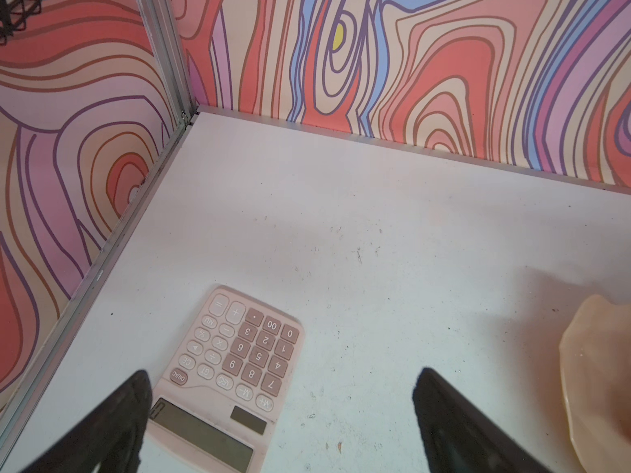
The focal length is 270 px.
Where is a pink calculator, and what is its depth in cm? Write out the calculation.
Pixel: (223, 386)
Endpoints: (171, 359), (281, 409)
Span in pixels = √((281 − 171)² + (409 − 359)²) = 121 px
Actual span ≈ 11.8 cm
Depth = focal length × actual span / span in pixels = 270 × 11.8 / 121 = 26.3 cm
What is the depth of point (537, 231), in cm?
39.8
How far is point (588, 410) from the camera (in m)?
0.278
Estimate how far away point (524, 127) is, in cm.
43.6
